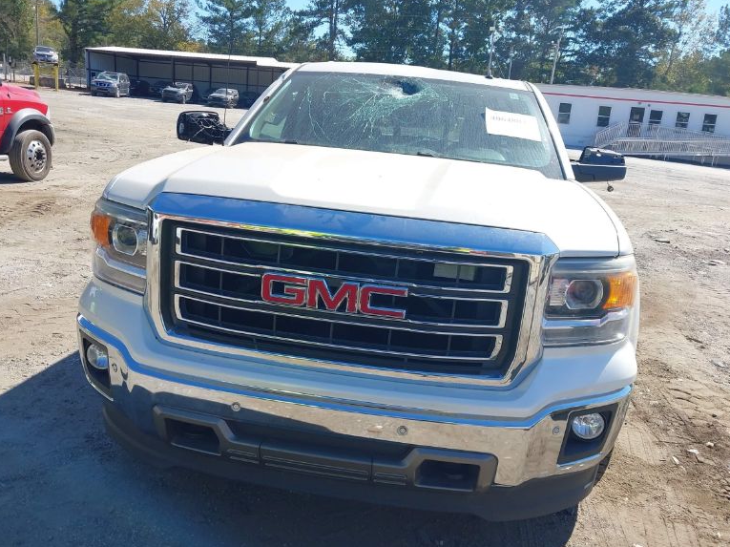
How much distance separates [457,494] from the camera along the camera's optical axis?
2.29 m

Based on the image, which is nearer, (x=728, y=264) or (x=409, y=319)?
(x=409, y=319)

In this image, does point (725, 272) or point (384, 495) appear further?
point (725, 272)

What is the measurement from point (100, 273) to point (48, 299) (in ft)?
9.91

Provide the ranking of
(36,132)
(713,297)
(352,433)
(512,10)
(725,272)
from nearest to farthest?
(352,433)
(713,297)
(725,272)
(36,132)
(512,10)

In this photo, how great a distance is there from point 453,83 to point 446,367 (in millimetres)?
2427

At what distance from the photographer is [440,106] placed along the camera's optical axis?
3.89 m

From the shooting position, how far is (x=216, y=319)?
2.44 meters

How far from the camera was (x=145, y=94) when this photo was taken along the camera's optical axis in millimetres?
47295

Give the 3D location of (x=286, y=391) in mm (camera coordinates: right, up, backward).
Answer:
(-271, -409, -2235)

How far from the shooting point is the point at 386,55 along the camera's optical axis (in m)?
66.8

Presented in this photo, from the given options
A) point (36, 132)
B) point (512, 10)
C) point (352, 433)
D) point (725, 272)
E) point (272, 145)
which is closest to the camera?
point (352, 433)

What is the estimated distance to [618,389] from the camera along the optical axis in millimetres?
2344

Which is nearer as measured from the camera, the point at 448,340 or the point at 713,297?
the point at 448,340

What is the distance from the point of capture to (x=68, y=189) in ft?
32.9

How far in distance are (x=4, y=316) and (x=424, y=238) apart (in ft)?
13.0

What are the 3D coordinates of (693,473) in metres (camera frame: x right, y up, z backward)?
(1.79, -1.09, -3.52)

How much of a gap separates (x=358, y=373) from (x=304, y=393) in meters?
0.20

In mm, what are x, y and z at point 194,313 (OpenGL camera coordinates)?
(-646, -152, -2449)

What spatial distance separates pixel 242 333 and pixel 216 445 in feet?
1.37

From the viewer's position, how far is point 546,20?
72.0 meters

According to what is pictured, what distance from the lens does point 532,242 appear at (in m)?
2.21

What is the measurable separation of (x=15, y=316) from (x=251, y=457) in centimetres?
340
